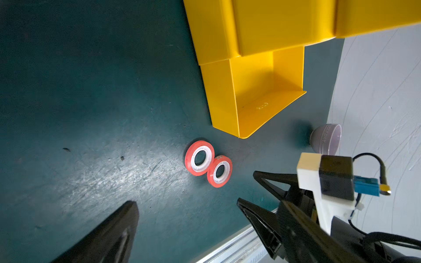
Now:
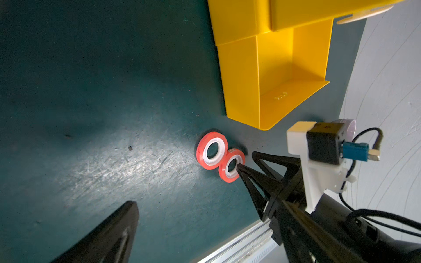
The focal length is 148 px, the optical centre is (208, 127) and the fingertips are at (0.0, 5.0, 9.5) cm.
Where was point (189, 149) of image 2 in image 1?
[177, 158]
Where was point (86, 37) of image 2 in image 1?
[83, 65]
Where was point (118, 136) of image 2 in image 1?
[111, 147]
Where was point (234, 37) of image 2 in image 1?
[213, 58]
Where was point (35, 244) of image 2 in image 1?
[35, 247]
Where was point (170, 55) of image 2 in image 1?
[157, 76]
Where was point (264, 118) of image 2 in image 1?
[242, 128]
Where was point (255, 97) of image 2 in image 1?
[234, 110]
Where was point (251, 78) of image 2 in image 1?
[228, 94]
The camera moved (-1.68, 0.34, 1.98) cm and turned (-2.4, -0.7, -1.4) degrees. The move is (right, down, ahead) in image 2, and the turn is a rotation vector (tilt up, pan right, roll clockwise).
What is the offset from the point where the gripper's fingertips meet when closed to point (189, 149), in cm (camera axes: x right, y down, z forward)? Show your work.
Same point in image 1: (177, 158)
Lens distortion: small, but non-square pixels can throw off triangulation
Depth by eye ≈ 19.0 cm
Right of the camera = (x − centre x) × depth ÷ focal length = (189 − 208) × 19.0 ÷ 148 = -2.4 cm
Down from the camera = (y − centre y) × depth ÷ focal length = (149 − 127) × 19.0 ÷ 148 = 2.8 cm
From the fingertips = (right, down, depth) − fingertips = (-2.4, 2.8, 19.0) − (0.0, 5.0, 9.5) = (-2.4, -2.2, 9.5) cm
If I closed now, would that point be between the fingertips? no
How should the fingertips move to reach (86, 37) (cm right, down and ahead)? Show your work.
Same point in image 1: (83, 65)
Lens distortion: small
Without the rotation = (83, 65) rotated by (2.4, 0.7, 1.4) degrees = (85, 55)
Disparity in y = 55 − 37 = 18 px
Pixels from centre = 55 − 127 = -72 px
Depth = (focal length × move down − pixels from centre × move ahead) ÷ disparity = (148 × 0.34 − (-72) × 1.98) ÷ 18 = (50.32 − (-142.56)) ÷ 18 = 192.88 ÷ 18 = 10.7 cm
Right of the camera ≈ -8.9 cm
Down from the camera ≈ -6.1 cm
From the fingertips = (right, down, depth) − fingertips = (-8.9, -6.1, 10.7) − (0.0, 5.0, 9.5) = (-8.9, -11.1, 1.2) cm
If I closed now, would that point be between the fingertips? no
